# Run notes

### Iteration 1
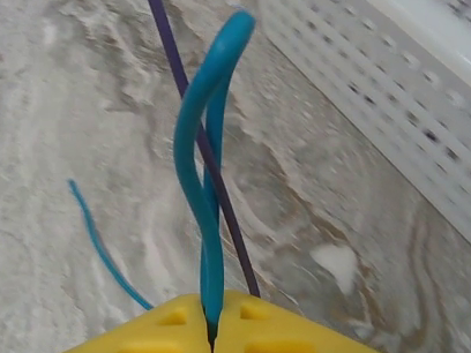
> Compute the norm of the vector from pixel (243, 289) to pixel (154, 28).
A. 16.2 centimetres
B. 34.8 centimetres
A

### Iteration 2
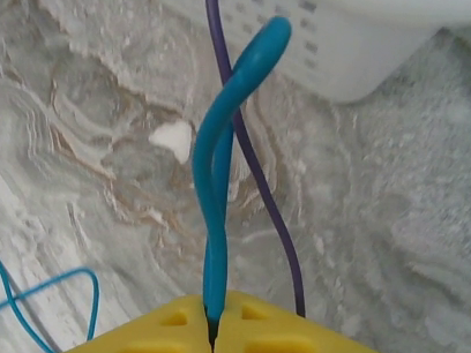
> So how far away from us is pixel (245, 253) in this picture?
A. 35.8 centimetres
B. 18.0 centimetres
B

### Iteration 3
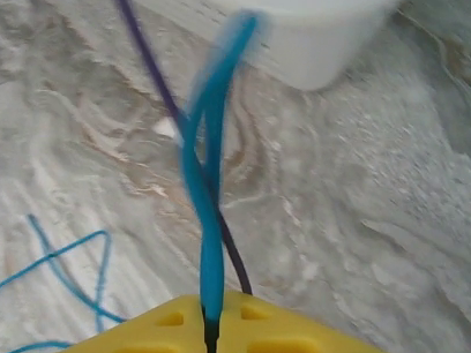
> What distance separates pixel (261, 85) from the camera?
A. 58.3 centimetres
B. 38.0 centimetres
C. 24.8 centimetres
C
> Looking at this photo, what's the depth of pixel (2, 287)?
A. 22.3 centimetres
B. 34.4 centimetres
A
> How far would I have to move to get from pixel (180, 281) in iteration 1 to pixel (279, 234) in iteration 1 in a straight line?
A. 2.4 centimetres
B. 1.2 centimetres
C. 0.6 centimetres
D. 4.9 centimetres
D
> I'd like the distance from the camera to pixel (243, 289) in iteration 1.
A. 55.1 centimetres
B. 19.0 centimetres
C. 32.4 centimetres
B

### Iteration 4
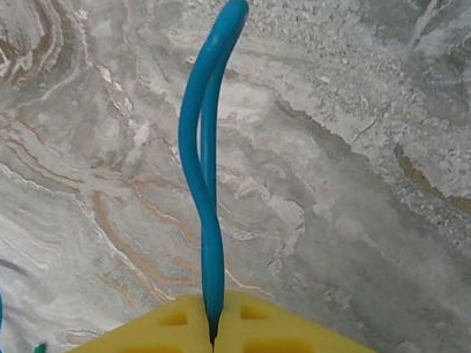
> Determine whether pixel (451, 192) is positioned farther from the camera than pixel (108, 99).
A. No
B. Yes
A
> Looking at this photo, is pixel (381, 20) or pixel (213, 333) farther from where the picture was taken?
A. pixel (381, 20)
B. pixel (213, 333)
A
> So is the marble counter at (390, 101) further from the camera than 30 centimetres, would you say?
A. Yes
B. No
B
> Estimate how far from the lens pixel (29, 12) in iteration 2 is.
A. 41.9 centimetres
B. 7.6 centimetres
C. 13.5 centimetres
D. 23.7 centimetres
D
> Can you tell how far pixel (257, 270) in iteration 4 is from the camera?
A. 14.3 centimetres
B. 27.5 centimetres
A
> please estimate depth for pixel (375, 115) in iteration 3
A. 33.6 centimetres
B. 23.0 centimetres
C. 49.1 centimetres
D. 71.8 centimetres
B
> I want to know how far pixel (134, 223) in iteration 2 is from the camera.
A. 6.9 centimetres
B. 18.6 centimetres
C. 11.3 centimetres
B
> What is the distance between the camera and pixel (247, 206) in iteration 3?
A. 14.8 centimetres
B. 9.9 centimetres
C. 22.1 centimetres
C
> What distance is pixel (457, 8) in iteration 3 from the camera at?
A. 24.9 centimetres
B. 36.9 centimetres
A
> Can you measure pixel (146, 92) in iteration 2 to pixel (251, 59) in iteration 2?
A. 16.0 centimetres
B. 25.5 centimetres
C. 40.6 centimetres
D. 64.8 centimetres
A
